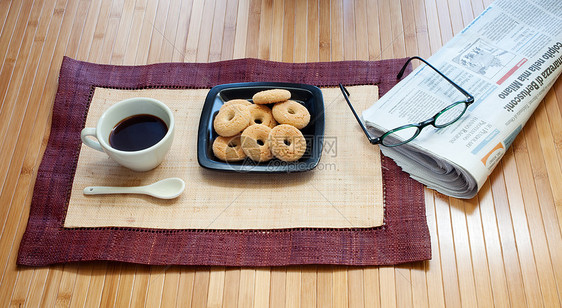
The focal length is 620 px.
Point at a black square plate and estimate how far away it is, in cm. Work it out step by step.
Pixel: (248, 93)
Opposite edges: (199, 130), (323, 124)
Size in the image = sqrt((323 - 199)^2 + (130 - 124)^2) = 124 px
Real size ≈ 14.3 cm
Depth = focal length * real size / size in the image = 620 * 14.3 / 124 = 71.5 cm
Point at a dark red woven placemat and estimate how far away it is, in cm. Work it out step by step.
Pixel: (213, 244)
Opposite edges: (39, 169), (423, 196)
Size in the image = sqrt((423 - 39)^2 + (196 - 169)^2) = 385 px
Real size ≈ 42.7 cm
Depth = focal length * real size / size in the image = 620 * 42.7 / 385 = 68.8 cm
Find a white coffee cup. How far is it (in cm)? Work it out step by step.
Pixel: (122, 114)
Opposite edges: (80, 136), (173, 131)
Size in the image = sqrt((173 - 80)^2 + (136 - 131)^2) = 93 px
Real size ≈ 10.2 cm
Depth = focal length * real size / size in the image = 620 * 10.2 / 93 = 68.0 cm
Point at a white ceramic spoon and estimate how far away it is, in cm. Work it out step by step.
Pixel: (150, 190)
Opposite edges: (84, 191), (184, 188)
Size in the image = sqrt((184 - 84)^2 + (191 - 188)^2) = 100 px
Real size ≈ 11.3 cm
Depth = focal length * real size / size in the image = 620 * 11.3 / 100 = 70.1 cm
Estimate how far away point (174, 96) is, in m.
0.77
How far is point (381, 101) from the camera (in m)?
0.74
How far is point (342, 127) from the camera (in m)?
0.73
